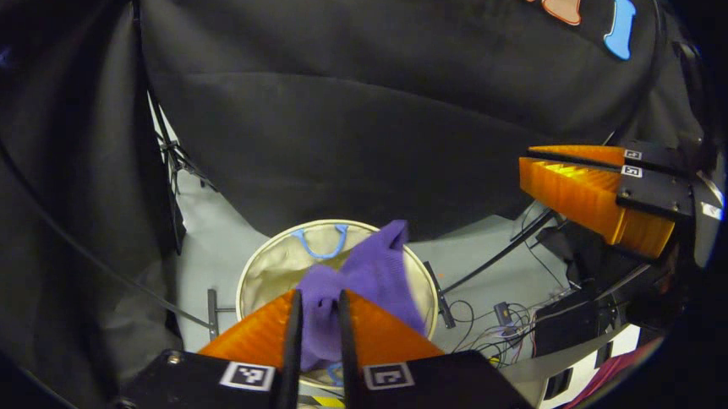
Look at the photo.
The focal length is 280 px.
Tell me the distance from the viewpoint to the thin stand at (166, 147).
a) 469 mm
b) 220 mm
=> a) 469 mm
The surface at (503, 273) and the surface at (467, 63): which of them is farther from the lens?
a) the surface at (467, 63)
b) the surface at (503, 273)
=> b) the surface at (503, 273)
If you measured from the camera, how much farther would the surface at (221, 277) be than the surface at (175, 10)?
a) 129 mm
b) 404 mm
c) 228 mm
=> b) 404 mm
